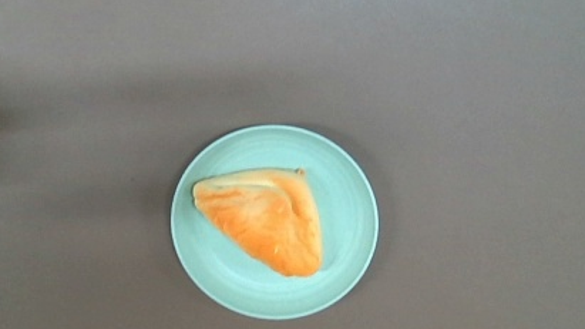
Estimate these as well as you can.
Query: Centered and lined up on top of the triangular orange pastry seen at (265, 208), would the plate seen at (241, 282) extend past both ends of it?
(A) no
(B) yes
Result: B
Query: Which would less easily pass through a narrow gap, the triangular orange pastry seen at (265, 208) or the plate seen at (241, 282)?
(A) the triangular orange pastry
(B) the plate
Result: B
